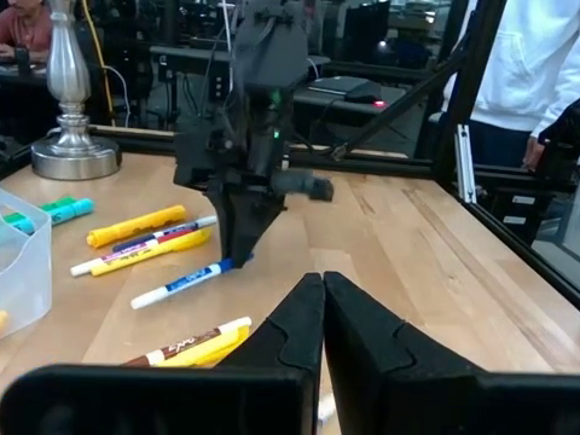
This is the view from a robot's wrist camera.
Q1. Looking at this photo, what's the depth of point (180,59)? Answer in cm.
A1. 129.9 cm

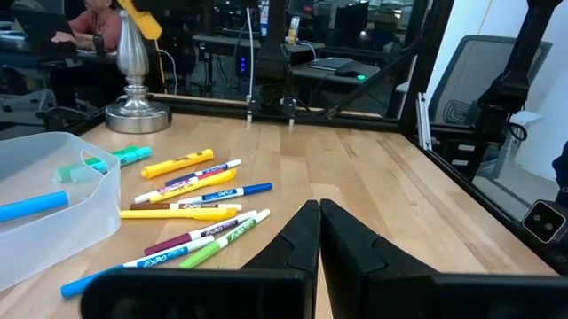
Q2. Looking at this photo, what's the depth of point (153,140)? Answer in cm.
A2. 57.0 cm

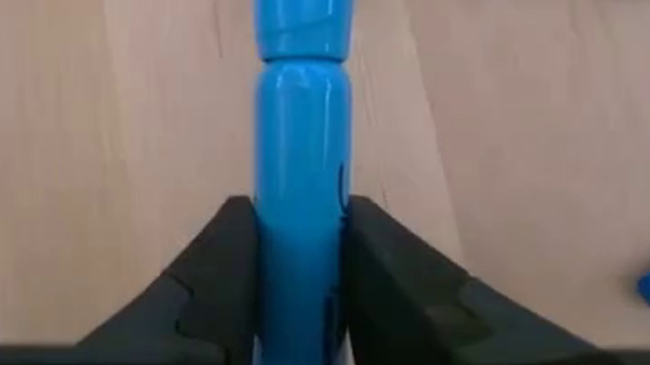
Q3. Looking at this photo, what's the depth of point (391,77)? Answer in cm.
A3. 17.9 cm

